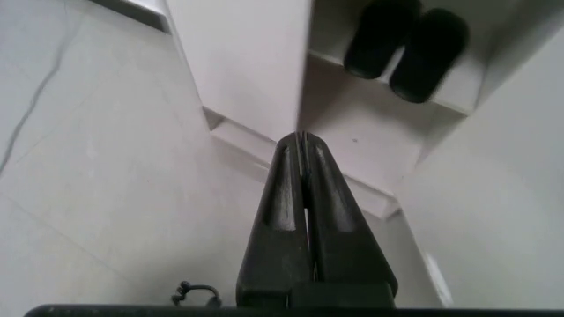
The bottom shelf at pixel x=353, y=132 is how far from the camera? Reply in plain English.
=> Around 75.0 cm.
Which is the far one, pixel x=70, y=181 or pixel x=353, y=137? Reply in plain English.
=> pixel x=70, y=181
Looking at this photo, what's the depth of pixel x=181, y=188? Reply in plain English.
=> Roughly 86.2 cm from the viewpoint.
